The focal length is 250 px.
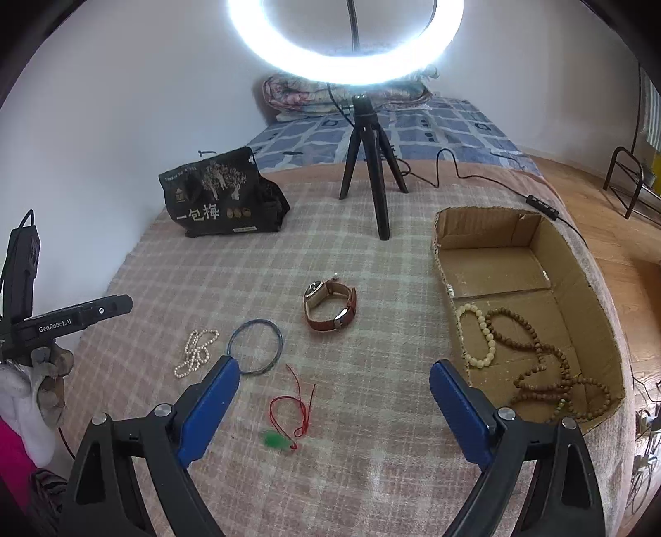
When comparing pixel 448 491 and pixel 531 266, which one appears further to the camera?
pixel 531 266

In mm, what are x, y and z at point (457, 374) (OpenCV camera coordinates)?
(51, 36, 90)

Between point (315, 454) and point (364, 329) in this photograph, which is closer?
point (315, 454)

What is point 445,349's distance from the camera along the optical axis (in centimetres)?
23.3

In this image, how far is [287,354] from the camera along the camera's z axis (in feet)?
0.863

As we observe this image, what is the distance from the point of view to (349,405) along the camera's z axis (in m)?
0.219

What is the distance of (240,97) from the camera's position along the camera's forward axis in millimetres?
793

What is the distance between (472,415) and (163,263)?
531 millimetres

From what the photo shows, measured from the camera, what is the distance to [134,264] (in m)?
0.452

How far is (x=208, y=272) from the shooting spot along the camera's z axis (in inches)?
14.81

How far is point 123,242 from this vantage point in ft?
1.557

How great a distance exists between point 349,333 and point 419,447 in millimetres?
137

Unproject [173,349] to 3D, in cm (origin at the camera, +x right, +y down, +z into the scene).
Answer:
(-21.9, 8.6, 29.4)

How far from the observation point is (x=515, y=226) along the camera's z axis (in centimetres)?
26.4

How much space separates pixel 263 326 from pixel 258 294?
0.054 metres

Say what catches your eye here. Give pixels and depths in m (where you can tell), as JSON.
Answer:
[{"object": "cardboard box", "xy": [574, 266]}, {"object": "tripod", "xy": [369, 165], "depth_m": 0.315}]

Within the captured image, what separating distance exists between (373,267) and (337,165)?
0.320 meters

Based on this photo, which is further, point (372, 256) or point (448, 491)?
point (372, 256)
